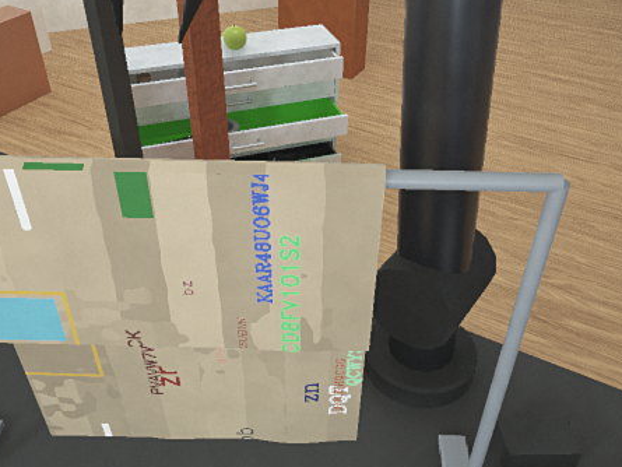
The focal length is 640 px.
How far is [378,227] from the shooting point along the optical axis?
428 millimetres

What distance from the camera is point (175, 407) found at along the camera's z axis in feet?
1.94

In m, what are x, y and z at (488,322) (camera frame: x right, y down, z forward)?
(0.472, 0.236, 1.707)

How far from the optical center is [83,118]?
2.57m

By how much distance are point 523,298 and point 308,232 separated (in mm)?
169

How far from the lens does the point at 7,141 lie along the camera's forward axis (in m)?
2.42

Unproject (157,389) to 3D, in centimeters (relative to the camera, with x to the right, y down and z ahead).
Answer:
(-13.8, 14.0, 57.4)

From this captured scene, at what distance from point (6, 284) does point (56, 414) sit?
0.624 feet

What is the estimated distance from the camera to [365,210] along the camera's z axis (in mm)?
420

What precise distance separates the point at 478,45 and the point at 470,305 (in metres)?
0.28

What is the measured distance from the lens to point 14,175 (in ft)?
1.35

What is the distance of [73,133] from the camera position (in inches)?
97.26

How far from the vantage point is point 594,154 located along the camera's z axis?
2.39m

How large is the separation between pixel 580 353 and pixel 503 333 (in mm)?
190

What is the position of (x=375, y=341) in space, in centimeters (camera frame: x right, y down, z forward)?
(8.0, 13.4, 79.3)

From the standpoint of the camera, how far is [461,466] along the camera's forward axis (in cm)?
68.7
